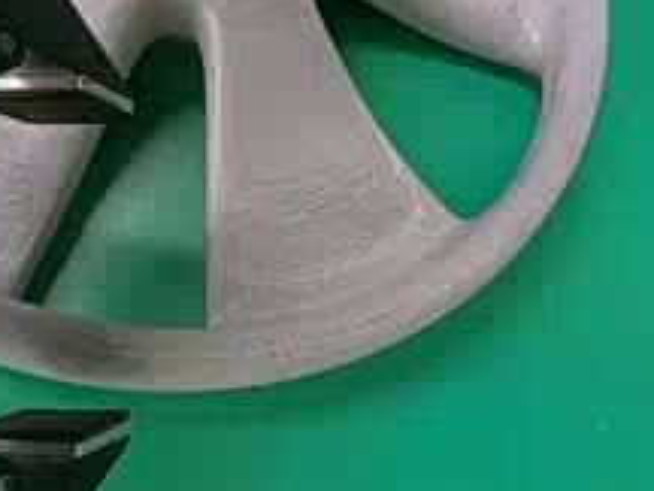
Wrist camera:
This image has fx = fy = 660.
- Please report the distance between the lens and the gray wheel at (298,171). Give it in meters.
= 0.216
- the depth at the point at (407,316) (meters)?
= 0.199
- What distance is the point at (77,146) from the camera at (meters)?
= 0.205
